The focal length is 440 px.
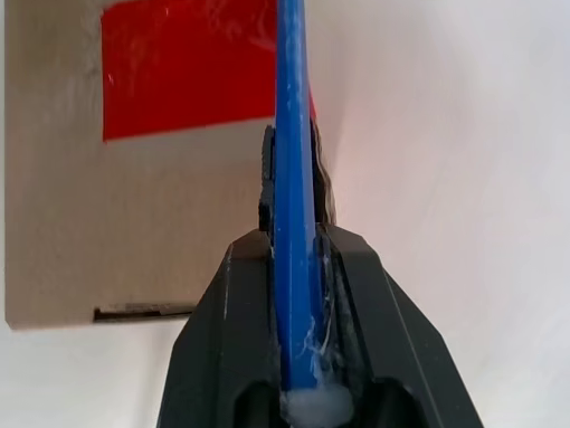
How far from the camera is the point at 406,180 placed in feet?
0.603

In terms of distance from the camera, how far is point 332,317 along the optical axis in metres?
0.067

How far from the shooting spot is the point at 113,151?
0.128 meters

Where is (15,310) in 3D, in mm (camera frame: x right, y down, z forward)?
(-76, 27, 122)

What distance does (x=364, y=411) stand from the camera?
2.31 inches

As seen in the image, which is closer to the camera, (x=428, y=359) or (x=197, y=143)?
(x=428, y=359)

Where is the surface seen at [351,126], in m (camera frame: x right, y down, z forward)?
(0.028, -0.037, 0.186)

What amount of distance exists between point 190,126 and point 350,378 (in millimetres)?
89

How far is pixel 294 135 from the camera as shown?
81 millimetres

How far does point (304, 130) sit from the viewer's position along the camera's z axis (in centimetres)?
8.4

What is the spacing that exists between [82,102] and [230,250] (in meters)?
0.085

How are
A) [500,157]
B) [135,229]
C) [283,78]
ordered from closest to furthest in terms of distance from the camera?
[283,78], [135,229], [500,157]

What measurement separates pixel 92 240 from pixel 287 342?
0.274 ft

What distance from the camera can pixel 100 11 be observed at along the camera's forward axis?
5.32 inches

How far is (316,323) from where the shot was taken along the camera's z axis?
6.5cm

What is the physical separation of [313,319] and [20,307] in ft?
0.322

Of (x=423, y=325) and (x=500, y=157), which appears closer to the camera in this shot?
(x=423, y=325)

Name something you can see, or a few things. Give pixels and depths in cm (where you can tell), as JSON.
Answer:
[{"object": "tape", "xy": [188, 54]}, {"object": "cutter", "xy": [294, 159], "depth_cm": 7.8}]
